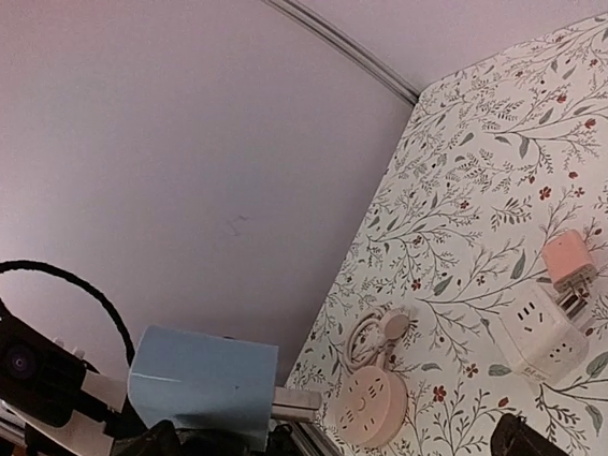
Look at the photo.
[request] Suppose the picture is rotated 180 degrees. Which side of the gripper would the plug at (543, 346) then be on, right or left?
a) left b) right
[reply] a
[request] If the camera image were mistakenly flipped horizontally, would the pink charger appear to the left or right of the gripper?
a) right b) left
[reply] b
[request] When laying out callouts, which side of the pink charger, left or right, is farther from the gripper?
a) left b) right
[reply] b
